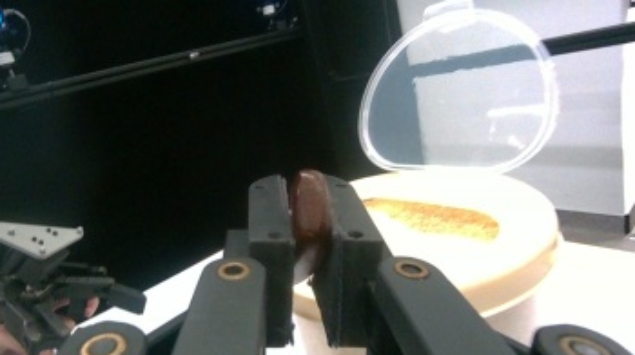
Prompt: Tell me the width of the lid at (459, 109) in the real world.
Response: 156 millimeters

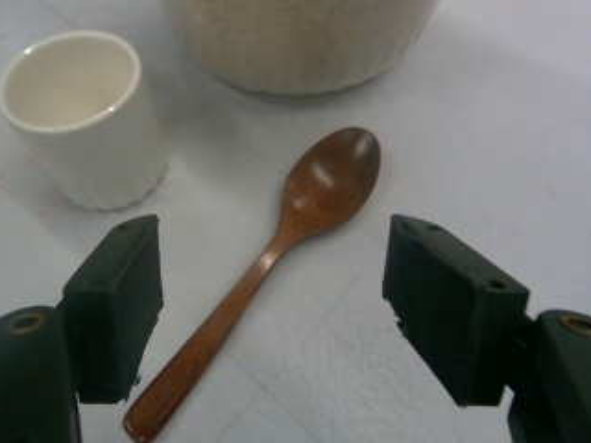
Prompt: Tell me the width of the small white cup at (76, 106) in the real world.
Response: 58 millimeters

